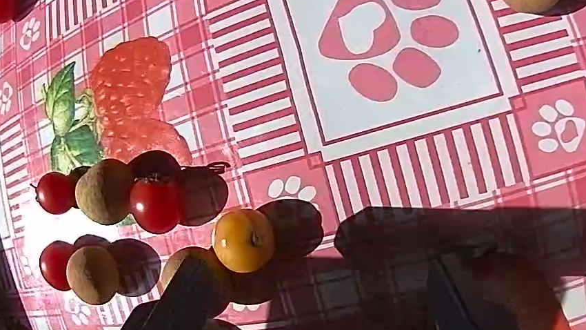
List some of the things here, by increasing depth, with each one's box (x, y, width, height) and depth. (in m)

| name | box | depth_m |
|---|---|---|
| orange tomato | [212, 208, 63, 65] | 0.135 |
| red cherry tomato | [130, 179, 50, 54] | 0.145 |
| brown round fruit | [158, 246, 74, 70] | 0.145 |
| brown round fruit | [75, 159, 59, 66] | 0.146 |
| brown round fruit | [67, 246, 53, 59] | 0.151 |
| red cherry tomato | [39, 240, 38, 51] | 0.158 |
| red cherry tomato | [35, 172, 40, 42] | 0.163 |

